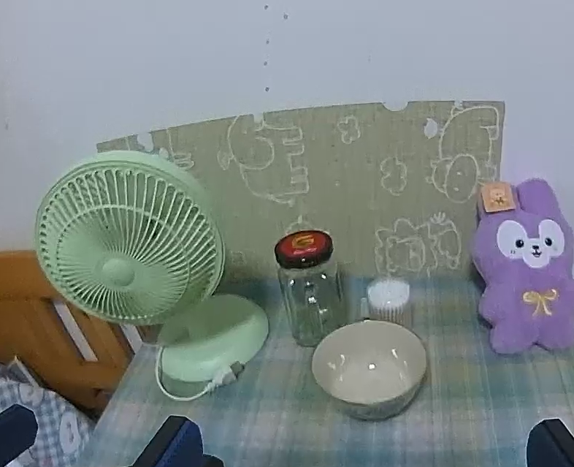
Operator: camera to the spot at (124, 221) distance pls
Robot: 41.1 centimetres
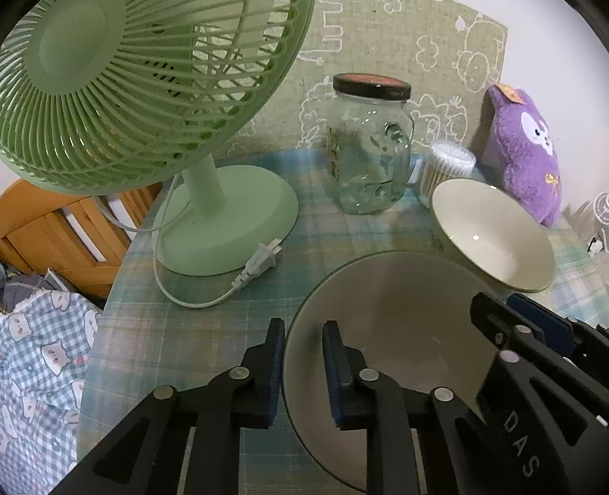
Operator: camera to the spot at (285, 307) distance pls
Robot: 18.9 centimetres
